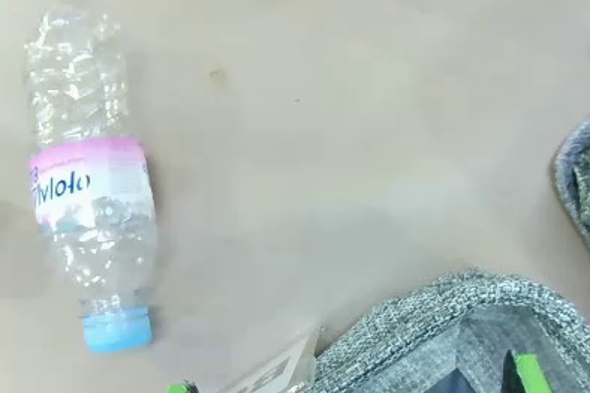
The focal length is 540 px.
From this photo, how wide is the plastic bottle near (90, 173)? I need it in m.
roughly 0.055 meters
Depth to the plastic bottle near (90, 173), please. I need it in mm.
roughly 228 millimeters
